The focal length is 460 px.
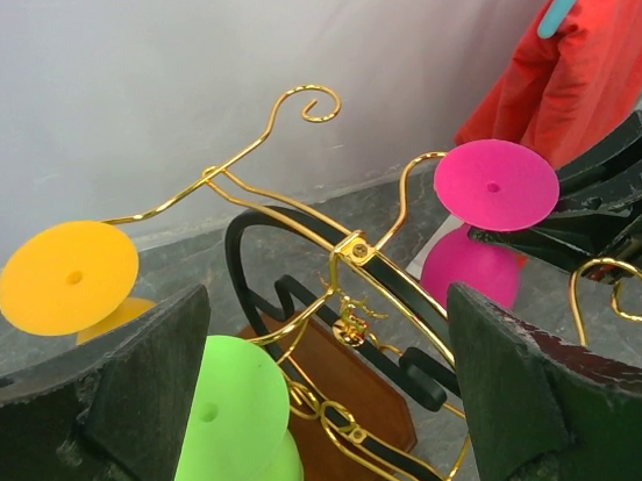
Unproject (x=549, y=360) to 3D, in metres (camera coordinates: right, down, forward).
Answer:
(0.042, 0.022, 0.082)

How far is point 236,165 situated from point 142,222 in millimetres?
140

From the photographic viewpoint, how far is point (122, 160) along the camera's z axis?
486 mm

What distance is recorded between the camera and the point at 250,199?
60.2 centimetres

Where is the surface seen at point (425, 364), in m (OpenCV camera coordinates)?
(0.059, 0.070, 0.257)

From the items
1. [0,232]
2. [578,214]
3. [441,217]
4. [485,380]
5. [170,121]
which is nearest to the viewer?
[485,380]

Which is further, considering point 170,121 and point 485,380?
point 170,121

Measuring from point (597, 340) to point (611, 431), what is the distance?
0.565 meters

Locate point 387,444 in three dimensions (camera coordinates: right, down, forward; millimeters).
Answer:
(61, 186, 413)

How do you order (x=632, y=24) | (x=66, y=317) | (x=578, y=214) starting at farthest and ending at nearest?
1. (x=632, y=24)
2. (x=578, y=214)
3. (x=66, y=317)

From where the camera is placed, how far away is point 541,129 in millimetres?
352

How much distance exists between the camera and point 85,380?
3.02 inches

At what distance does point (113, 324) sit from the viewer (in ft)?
0.857

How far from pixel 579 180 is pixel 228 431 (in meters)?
0.252

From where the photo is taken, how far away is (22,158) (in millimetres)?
446

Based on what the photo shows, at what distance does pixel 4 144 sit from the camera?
1.404 feet

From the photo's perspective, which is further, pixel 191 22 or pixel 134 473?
pixel 191 22

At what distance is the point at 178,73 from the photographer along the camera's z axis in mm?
431

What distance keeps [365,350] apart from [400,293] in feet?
0.290

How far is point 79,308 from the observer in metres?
0.252

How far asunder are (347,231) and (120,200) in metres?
0.373

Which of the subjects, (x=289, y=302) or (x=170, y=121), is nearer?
(x=289, y=302)

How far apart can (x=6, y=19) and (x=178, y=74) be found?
135mm
